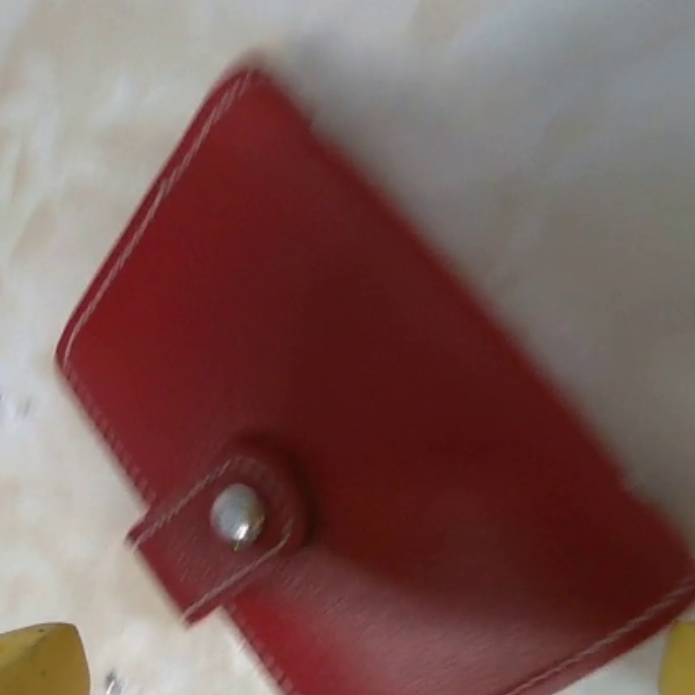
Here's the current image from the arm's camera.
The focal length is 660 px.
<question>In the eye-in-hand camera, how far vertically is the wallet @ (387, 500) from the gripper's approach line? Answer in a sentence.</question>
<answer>It's 0.010 meters up.</answer>
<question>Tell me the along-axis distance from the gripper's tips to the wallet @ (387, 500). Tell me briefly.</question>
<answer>Approx. 0.024 meters.</answer>
